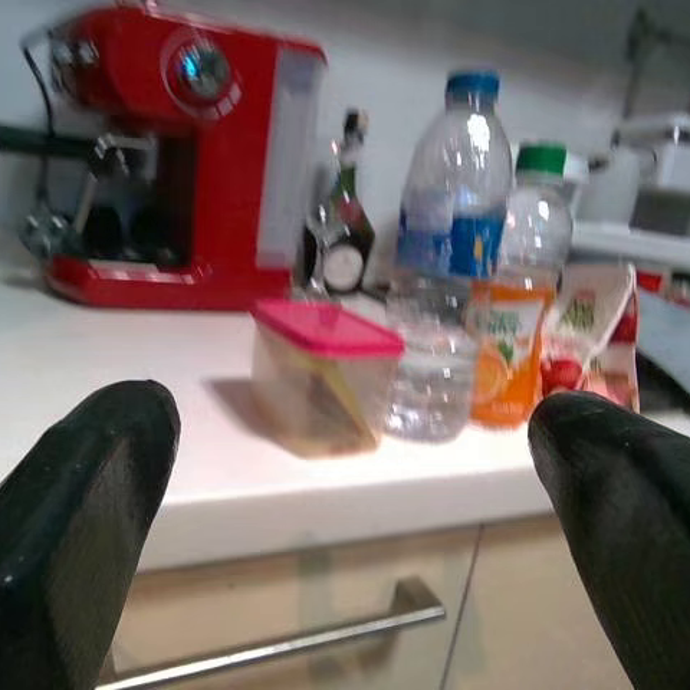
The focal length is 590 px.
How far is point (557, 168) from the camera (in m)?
0.376
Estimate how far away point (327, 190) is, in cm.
77.2
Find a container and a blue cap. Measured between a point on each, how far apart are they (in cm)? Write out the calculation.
Container: pixel (324, 362), depth ≈ 30.6 cm
Blue cap: pixel (483, 82), depth ≈ 34.0 cm
Difference in the image plane ≈ 18.9 cm
Depth difference = 34.0 − 30.6 = 3.4 cm
Straight-line distance = √(difference in the image plane² + depth difference²) = √(18.9² + 3.4²) = 19.2 cm
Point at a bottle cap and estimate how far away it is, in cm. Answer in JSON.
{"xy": [538, 157], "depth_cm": 37.5}
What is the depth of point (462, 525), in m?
0.357
